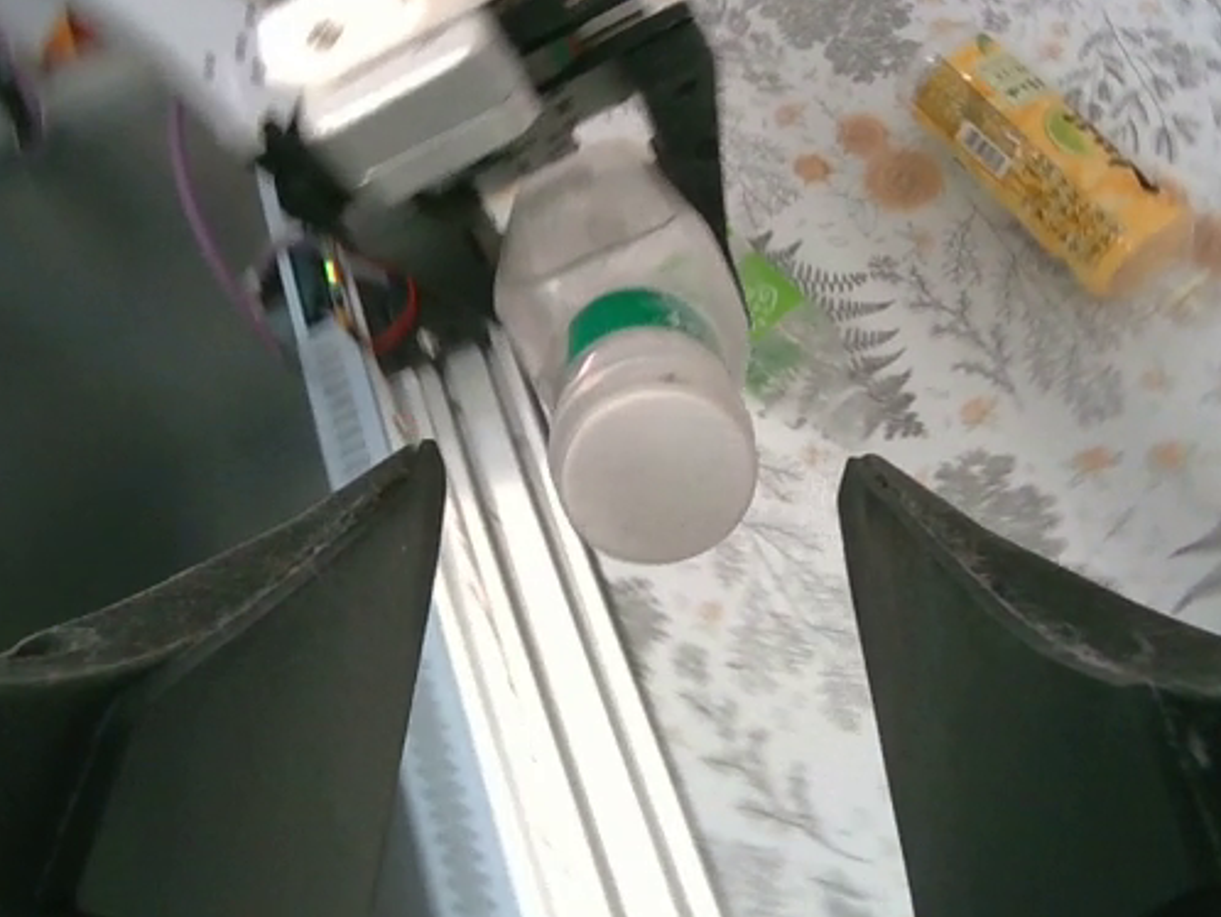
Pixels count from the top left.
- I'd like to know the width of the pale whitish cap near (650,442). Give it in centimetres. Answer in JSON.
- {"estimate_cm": 3.8}
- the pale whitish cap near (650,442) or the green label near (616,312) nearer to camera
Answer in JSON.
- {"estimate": "pale whitish cap"}
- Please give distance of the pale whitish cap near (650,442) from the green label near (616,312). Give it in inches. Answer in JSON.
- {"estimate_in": 1.7}
